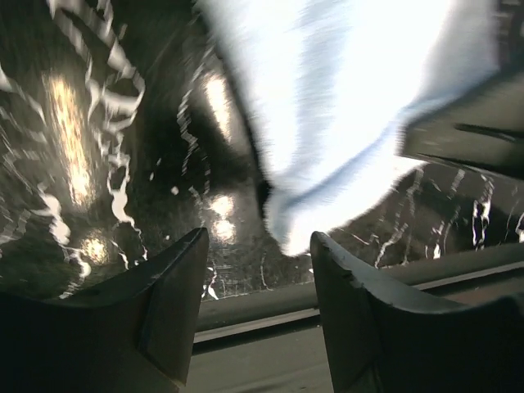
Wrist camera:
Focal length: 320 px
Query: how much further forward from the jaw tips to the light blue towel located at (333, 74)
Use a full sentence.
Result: Measured along the approach axis, the fingertips are short of the light blue towel located at (333, 74) by 7.3cm.
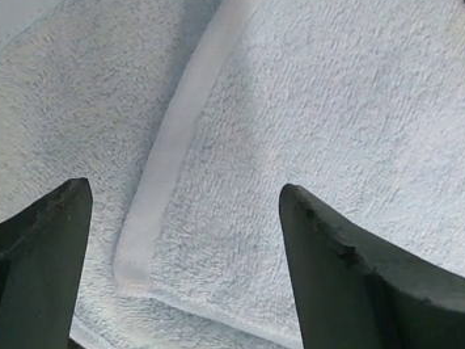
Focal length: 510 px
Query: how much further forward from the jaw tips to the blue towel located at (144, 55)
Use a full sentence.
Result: Measured along the approach axis, the fingertips are short of the blue towel located at (144, 55) by 5.0cm.
